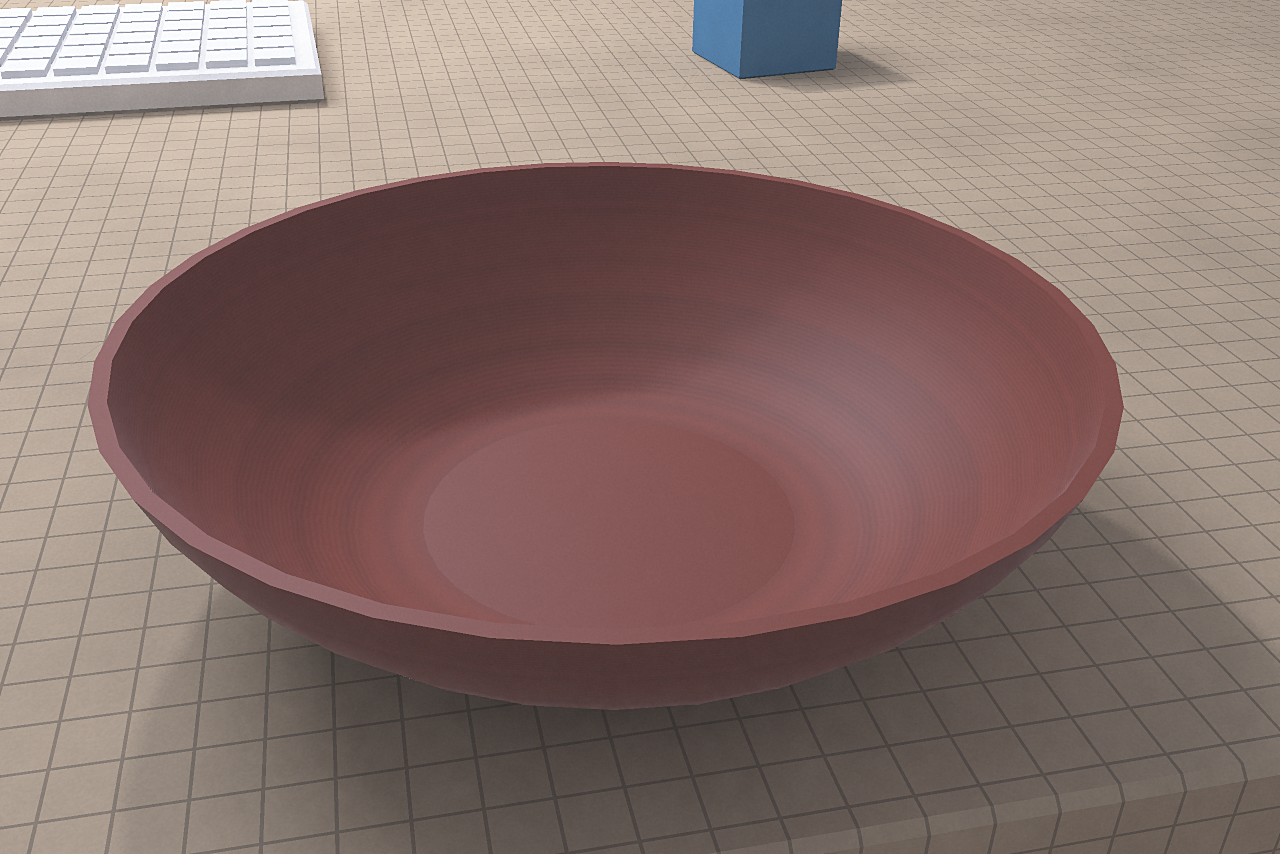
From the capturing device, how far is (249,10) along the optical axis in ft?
1.97

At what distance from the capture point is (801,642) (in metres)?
0.17

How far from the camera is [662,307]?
12.39 inches

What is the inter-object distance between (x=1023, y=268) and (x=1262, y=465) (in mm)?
79

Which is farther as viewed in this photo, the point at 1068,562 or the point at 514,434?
the point at 514,434

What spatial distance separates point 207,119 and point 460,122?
9.9 cm

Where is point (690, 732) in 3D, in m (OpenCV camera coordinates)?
(0.009, 0.052, 0.214)

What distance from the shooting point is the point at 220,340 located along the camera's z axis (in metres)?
0.26

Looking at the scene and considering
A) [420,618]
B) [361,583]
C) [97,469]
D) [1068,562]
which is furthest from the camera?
[97,469]

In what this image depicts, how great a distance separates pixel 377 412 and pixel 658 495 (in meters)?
0.07

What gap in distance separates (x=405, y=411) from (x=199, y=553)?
0.11 meters

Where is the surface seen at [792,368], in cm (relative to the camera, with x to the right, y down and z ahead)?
(3.6, -1.4, 29.9)

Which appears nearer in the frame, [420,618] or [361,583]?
[420,618]

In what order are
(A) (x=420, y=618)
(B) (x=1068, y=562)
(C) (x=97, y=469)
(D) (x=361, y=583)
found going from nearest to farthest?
1. (A) (x=420, y=618)
2. (D) (x=361, y=583)
3. (B) (x=1068, y=562)
4. (C) (x=97, y=469)

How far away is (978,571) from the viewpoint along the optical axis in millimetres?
176

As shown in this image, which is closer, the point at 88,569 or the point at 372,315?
the point at 88,569

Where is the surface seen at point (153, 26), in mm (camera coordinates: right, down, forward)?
(-213, -176, 557)

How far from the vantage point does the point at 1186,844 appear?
215 mm

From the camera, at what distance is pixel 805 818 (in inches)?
7.81

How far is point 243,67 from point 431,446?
29.8cm

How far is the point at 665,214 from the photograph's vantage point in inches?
12.54

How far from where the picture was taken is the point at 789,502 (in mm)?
267

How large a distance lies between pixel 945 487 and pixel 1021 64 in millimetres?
404
